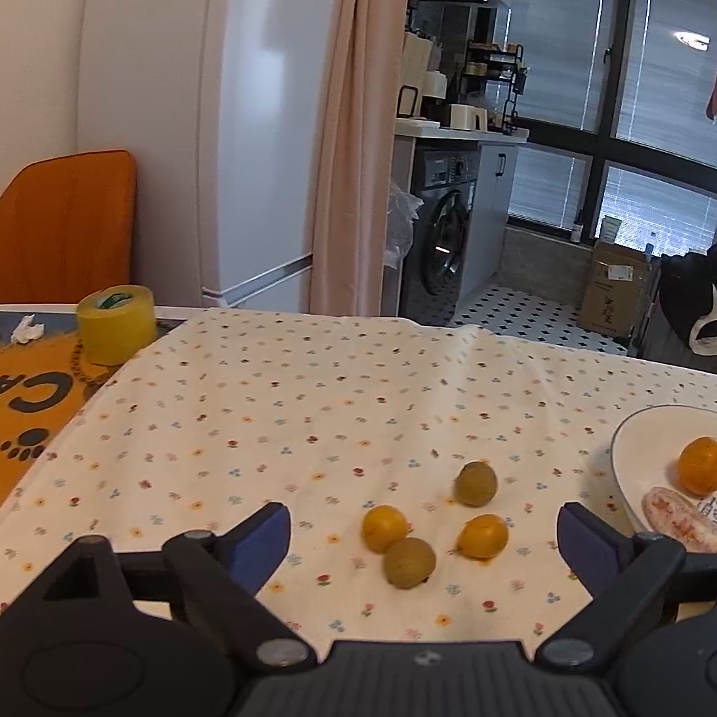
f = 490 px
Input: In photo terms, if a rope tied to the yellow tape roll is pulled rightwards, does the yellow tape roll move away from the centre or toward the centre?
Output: Toward the centre
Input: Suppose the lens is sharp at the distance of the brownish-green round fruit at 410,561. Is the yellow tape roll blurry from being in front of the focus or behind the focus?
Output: Behind the focus
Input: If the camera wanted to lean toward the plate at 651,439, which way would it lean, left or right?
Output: Right
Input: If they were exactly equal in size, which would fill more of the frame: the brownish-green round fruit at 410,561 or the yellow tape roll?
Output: The brownish-green round fruit
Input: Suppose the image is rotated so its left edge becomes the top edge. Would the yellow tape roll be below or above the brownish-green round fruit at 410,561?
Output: Above
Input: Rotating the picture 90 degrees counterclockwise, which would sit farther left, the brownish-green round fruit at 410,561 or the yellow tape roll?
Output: The yellow tape roll
